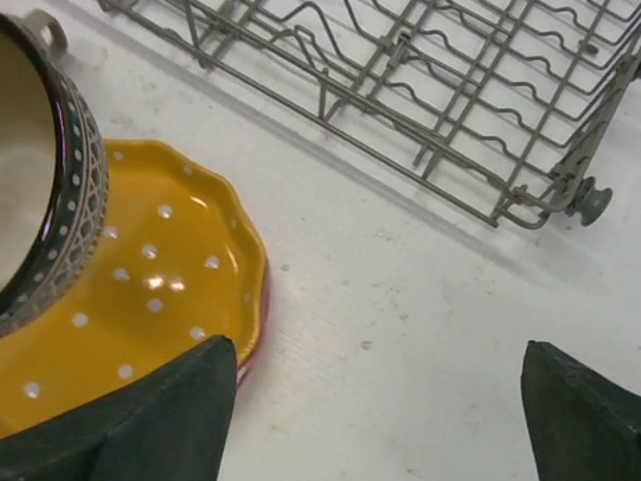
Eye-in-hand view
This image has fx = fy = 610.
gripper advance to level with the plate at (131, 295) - 14 centimeters
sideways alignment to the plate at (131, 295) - Left: 15 centimeters
